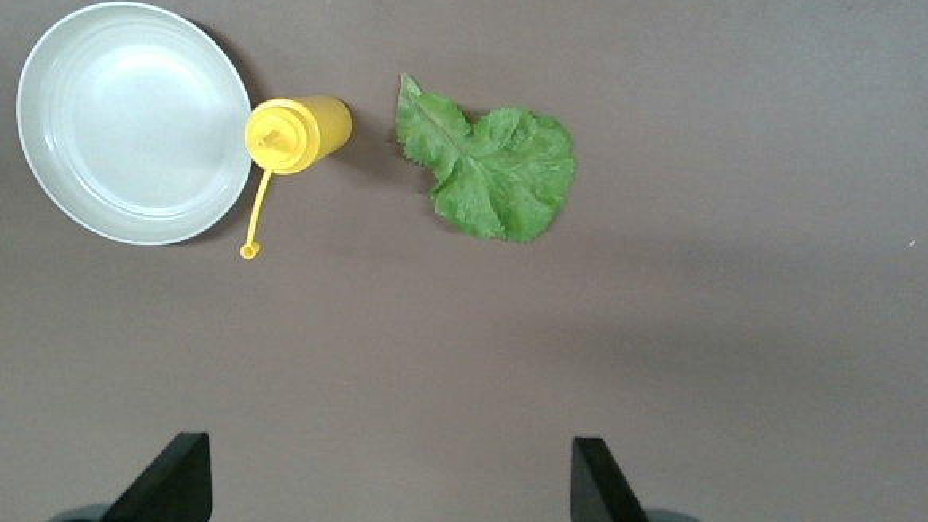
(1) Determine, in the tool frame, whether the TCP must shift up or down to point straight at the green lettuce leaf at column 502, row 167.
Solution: Up.
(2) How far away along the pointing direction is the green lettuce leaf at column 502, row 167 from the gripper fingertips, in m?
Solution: ~0.359 meters.
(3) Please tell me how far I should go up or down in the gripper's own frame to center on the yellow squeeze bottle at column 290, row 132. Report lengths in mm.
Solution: 92 millimeters up.
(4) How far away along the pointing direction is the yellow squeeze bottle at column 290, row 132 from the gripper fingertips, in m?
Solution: ~0.220 meters.
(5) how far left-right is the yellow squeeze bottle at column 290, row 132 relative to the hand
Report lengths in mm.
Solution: 75 millimeters left.
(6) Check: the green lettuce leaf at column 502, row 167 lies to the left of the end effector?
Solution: Nope.
